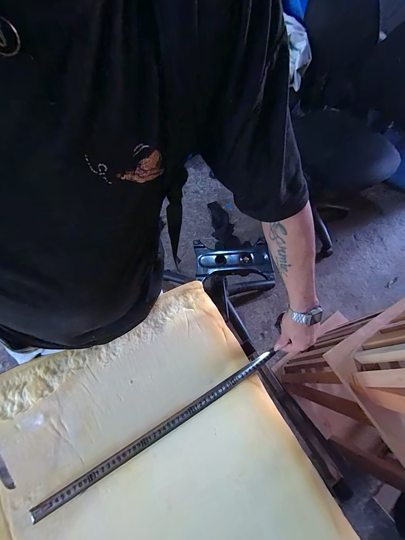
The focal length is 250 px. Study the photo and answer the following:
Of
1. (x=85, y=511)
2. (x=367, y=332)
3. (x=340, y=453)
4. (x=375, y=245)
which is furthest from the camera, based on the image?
(x=375, y=245)

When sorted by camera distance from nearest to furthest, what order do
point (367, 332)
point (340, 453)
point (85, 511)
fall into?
point (85, 511) → point (367, 332) → point (340, 453)

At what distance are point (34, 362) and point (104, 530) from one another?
32.3 cm

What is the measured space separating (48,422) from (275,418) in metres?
0.431

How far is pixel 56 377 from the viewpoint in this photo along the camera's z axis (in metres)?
0.497

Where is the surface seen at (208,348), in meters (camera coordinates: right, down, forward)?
(0.014, 0.169, 0.527)

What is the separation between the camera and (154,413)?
0.469m

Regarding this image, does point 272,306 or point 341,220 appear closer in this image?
point 272,306

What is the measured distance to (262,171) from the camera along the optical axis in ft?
0.974

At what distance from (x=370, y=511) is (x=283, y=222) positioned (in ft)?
4.551

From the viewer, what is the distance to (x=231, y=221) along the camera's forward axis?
151.5cm

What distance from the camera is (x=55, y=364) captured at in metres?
0.509

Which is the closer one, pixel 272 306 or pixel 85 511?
pixel 85 511

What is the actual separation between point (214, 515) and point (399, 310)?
0.725 m

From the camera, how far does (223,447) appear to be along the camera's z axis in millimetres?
457

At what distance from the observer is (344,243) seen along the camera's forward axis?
152.4 cm

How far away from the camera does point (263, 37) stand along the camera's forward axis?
0.186m

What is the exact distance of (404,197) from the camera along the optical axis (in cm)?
171.8

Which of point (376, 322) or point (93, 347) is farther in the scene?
point (376, 322)

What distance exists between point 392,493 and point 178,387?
119.3 centimetres

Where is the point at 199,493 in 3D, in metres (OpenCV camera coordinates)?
(-0.005, 0.396, 0.430)

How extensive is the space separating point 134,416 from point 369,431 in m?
0.935

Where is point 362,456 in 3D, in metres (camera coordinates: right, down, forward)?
(0.622, 0.726, 0.947)
